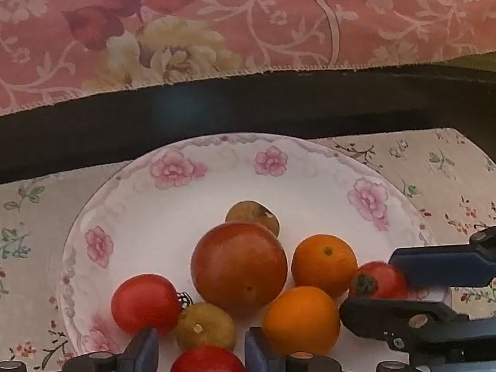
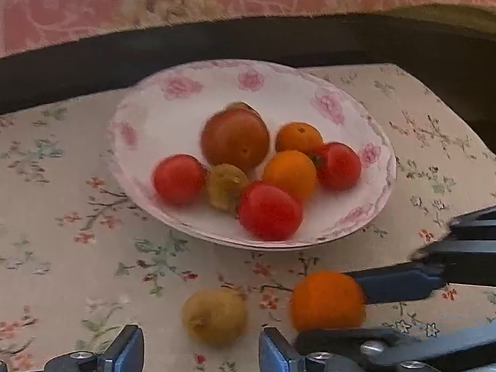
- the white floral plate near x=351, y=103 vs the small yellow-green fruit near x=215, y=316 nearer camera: The small yellow-green fruit
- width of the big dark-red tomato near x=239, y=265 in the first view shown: 0.041 m
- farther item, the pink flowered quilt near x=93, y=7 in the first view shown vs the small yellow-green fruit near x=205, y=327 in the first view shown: The pink flowered quilt
